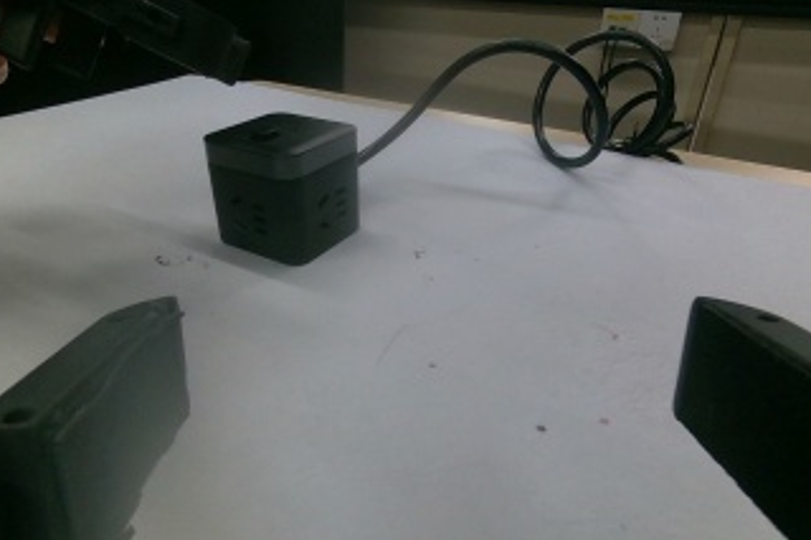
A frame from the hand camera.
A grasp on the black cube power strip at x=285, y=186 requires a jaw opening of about 0.071 m.
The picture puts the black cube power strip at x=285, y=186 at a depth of 0.253 m.
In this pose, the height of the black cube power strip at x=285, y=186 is 0.058 m.
